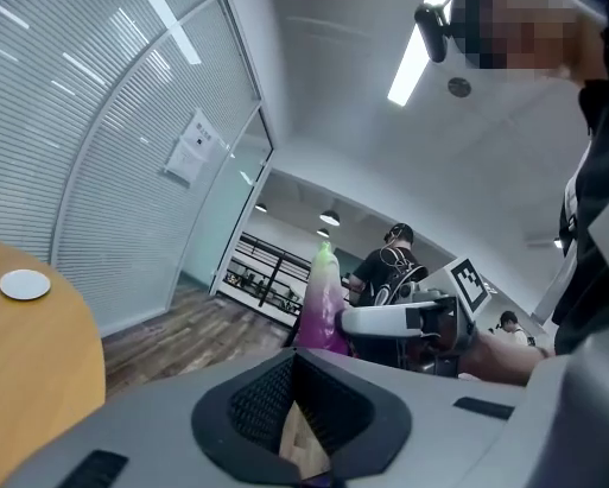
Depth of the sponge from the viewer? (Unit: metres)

I can't see the sponge here.

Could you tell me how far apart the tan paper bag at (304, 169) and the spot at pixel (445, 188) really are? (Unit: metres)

I can't answer that: there isn't a tan paper bag in the photo.

Give a pixel on an eggplant, and its distance along the optical axis in metres.

(324, 304), 0.16 metres

